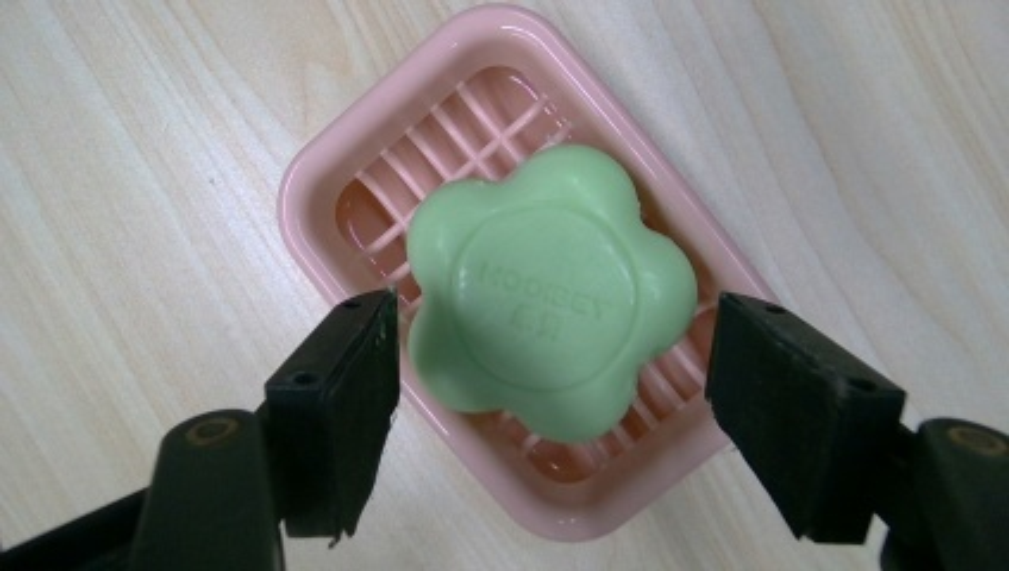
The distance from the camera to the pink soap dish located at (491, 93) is 5.8 inches.
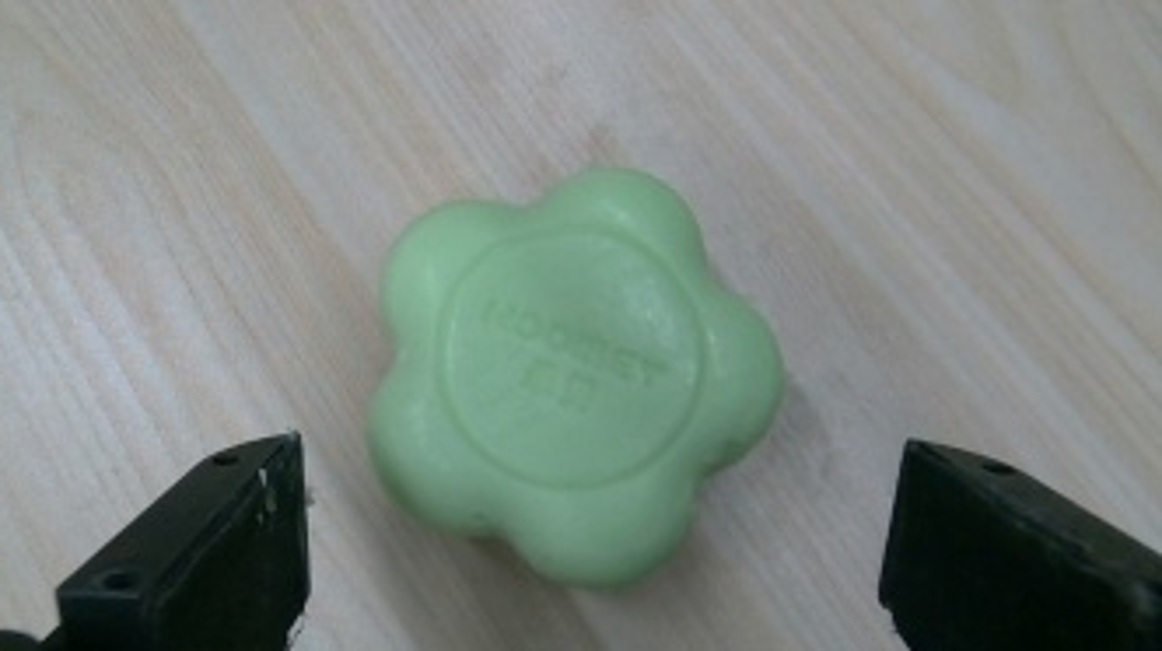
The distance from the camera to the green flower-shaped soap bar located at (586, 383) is 4.3 inches.
